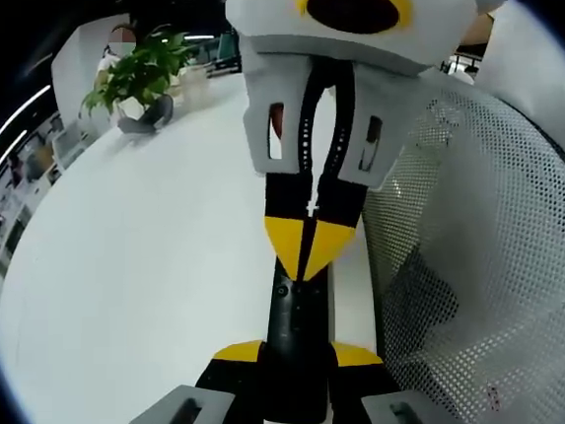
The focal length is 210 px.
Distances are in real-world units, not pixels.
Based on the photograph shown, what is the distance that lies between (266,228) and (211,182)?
16.5 cm

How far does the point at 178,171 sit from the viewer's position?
290 millimetres

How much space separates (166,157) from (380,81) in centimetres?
36.9

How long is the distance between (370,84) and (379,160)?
0.039 meters

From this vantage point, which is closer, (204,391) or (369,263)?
(204,391)

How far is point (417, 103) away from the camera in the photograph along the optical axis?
0.074 metres

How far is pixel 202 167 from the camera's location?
0.943 ft

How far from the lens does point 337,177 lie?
0.342 feet

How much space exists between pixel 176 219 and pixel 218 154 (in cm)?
13.9

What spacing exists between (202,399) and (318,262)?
10.3 centimetres

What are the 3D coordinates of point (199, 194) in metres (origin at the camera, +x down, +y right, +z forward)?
(-0.023, -0.101, 0.241)

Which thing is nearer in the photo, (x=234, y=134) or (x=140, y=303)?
(x=140, y=303)

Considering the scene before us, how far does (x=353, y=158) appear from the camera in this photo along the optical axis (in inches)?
3.86

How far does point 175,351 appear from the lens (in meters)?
0.116

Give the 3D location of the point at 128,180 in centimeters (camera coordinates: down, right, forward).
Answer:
(-6.6, -27.8, 30.0)

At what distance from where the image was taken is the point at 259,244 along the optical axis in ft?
0.598

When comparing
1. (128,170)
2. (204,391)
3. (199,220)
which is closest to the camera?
(204,391)

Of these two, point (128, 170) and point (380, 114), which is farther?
point (128, 170)

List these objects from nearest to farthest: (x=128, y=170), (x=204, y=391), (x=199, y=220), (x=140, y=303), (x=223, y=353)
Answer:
1. (x=204, y=391)
2. (x=223, y=353)
3. (x=140, y=303)
4. (x=199, y=220)
5. (x=128, y=170)

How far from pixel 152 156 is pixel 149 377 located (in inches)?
15.07

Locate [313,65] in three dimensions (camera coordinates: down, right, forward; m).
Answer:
(-0.070, 0.012, 0.080)

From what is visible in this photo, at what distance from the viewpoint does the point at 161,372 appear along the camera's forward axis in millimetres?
102

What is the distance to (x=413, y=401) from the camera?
36 millimetres
